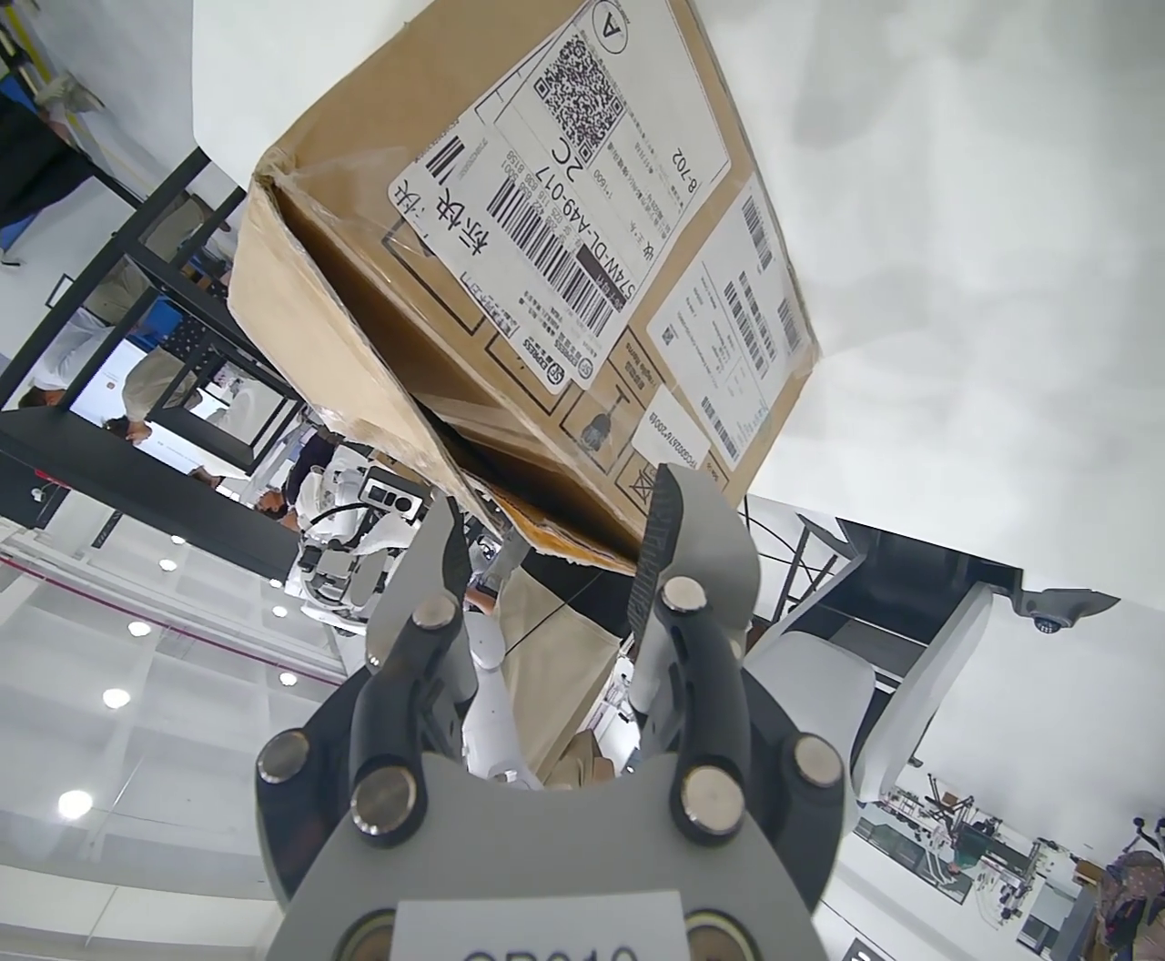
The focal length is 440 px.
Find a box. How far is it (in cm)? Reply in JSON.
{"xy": [546, 273], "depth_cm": 13.9}
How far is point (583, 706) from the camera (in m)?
0.95
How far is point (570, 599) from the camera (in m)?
1.01
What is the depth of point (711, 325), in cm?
19.3
